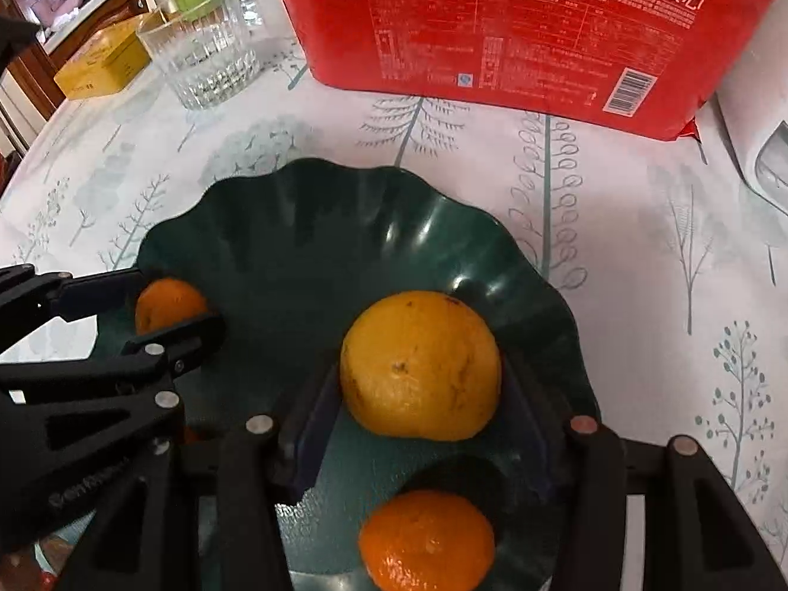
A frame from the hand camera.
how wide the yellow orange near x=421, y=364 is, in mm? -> 49mm.
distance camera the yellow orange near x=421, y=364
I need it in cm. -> 9.6cm.
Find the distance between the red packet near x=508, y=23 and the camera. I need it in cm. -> 15.2cm.
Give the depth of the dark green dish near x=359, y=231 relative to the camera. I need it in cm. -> 16.4cm.
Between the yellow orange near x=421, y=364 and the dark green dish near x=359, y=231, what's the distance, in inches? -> 3.3in.
